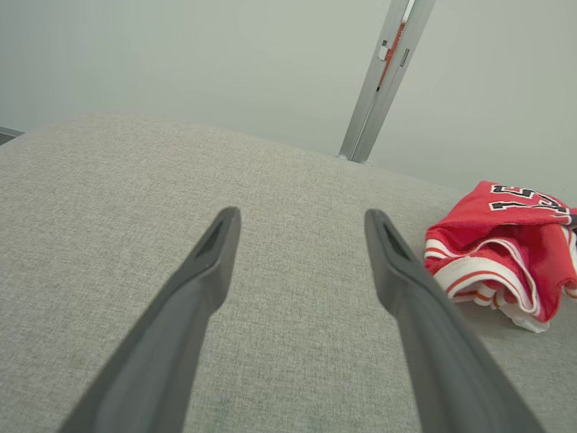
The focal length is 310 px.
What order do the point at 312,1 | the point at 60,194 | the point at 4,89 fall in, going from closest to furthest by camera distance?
the point at 60,194, the point at 312,1, the point at 4,89

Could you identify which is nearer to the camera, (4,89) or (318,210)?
(318,210)

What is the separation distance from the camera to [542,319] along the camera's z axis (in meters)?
0.208

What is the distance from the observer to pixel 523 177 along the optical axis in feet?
2.401

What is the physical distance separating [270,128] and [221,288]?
27.16 inches

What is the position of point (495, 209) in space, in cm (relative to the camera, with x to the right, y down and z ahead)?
(16.9, -0.6, 25.0)

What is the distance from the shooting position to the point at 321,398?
0.177 meters

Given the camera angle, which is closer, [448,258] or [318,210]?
[448,258]

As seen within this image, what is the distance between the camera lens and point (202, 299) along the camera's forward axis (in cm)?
7.5

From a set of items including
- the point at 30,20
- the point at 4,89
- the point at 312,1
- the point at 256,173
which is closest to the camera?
the point at 256,173

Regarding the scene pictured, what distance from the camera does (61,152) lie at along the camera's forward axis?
1.009 ft

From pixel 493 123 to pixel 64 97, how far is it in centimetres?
101.0

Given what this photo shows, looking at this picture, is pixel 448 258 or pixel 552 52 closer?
pixel 448 258

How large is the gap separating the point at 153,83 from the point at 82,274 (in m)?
0.630

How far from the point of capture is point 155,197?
27.2 cm

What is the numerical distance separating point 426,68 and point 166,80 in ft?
1.857

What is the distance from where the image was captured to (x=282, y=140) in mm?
745

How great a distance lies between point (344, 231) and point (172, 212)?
153mm

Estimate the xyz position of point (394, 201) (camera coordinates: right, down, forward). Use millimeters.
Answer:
(121, -18, 357)

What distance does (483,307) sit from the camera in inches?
9.93

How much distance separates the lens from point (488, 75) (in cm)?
61.4

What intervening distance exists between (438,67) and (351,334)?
62.1cm

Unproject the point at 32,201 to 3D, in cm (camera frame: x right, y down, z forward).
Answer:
(-20.4, -1.2, 24.4)
